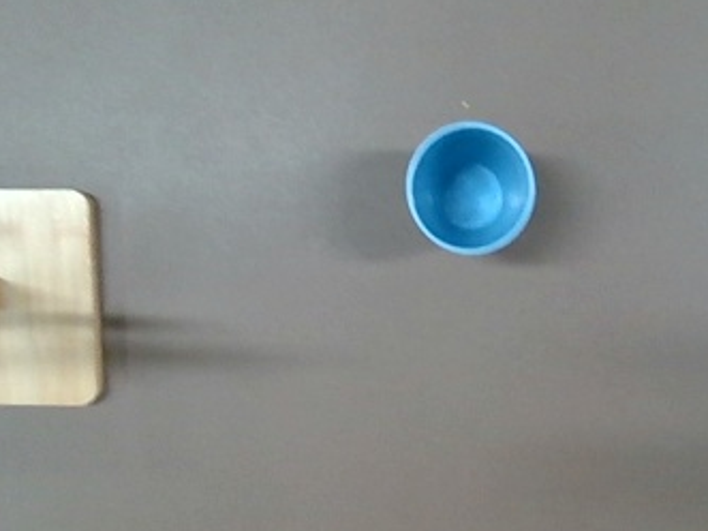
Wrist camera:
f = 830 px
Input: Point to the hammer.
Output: I can't see the hammer here.
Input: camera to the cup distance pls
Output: 61.3 cm
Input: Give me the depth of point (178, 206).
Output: 64.1 cm
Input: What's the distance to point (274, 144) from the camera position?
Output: 63.1 cm
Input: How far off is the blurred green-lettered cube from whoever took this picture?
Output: I can't find the blurred green-lettered cube in this picture.
